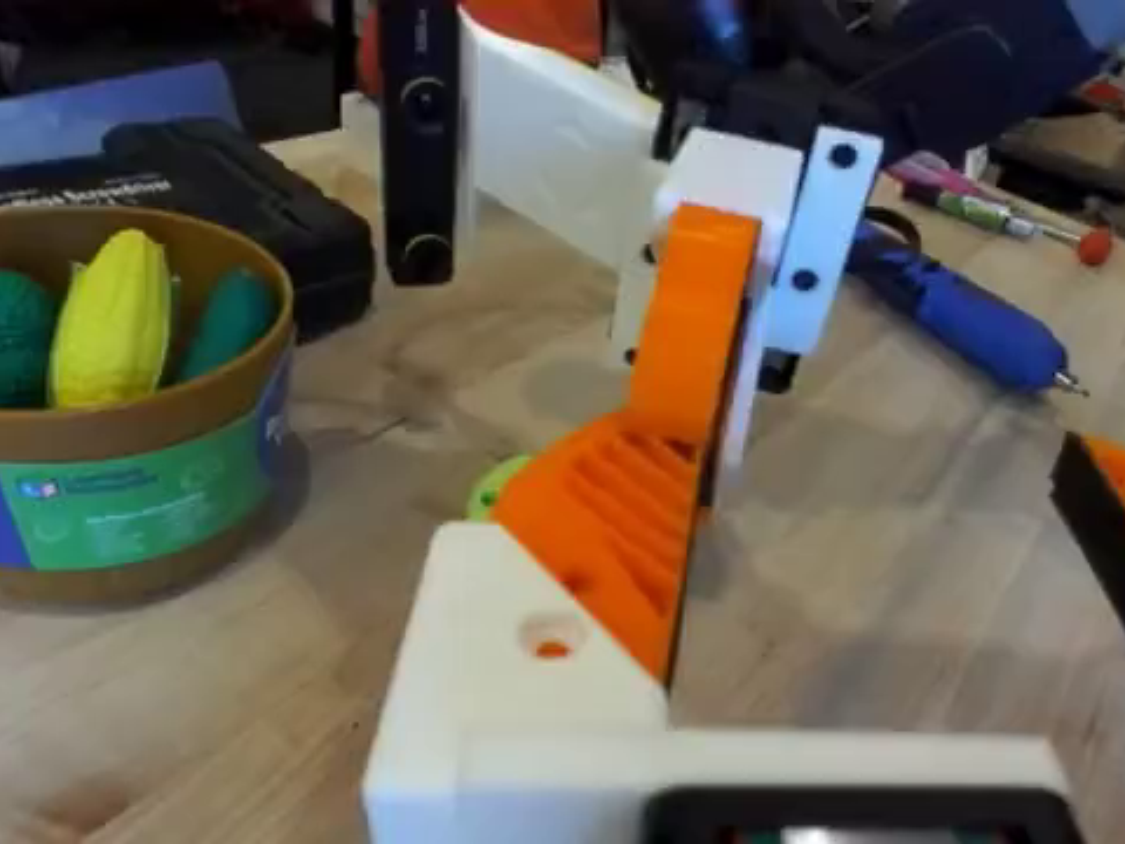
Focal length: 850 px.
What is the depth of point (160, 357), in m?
0.301
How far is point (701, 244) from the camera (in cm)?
17.4
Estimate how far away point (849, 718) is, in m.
0.338
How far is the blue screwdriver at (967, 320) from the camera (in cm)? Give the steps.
Real size ≈ 4.5 cm
Edges: (950, 349), (985, 290)
Size in the image = sqrt((985 - 950)^2 + (349 - 290)^2) = 69 px
Depth = focal length * real size / size in the image = 850 * 4.5 / 69 = 55.4 cm
